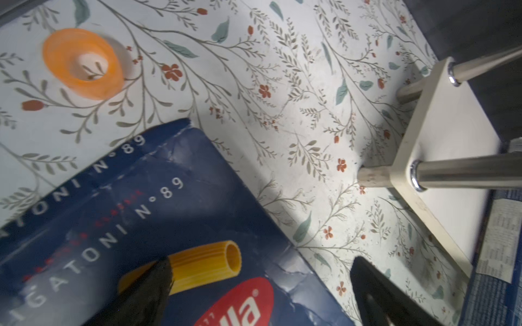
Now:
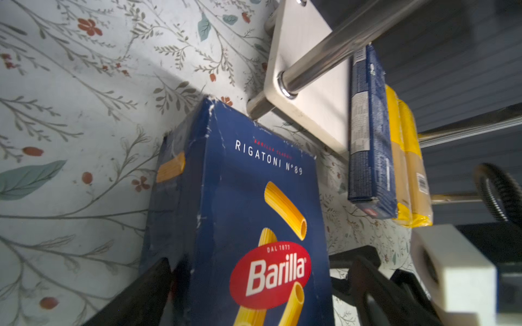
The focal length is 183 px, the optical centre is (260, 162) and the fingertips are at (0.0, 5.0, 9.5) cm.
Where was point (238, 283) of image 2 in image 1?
out of view
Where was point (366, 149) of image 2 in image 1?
[505, 279]
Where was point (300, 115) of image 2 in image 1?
[422, 209]
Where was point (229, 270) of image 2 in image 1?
out of view
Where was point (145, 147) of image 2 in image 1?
[272, 191]
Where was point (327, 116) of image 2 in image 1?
[454, 215]
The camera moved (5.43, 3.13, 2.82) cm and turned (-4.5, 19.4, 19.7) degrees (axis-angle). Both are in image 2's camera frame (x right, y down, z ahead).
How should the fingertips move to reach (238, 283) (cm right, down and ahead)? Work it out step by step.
Same point in image 1: out of view, so can't triangulate
Estimated depth ≈ 9.3 cm
Right of the camera ≈ -1.2 cm
Down from the camera ≈ 5.8 cm
Offset = (right, down, depth) − fingertips = (-1.2, 5.8, 9.3) − (0.0, 5.0, 9.5) = (-1.2, 0.8, -0.2) cm
Would closing now pinch that exact spot? yes
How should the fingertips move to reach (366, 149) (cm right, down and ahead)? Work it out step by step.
Same point in image 1: (505, 279)
Lens distortion: small, but non-square pixels can throw off triangulation
Estimated depth ≈ 23.7 cm
Right of the camera = (x − centre x) × depth ÷ focal length = (366 − 260) × 23.7 ÷ 183 = 13.7 cm
Down from the camera = (y − centre y) × depth ÷ focal length = (149 − 162) × 23.7 ÷ 183 = -1.7 cm
Offset = (right, down, depth) − fingertips = (13.7, -1.7, 23.7) − (0.0, 5.0, 9.5) = (13.7, -6.7, 14.2) cm
Would closing now pinch that exact spot? no
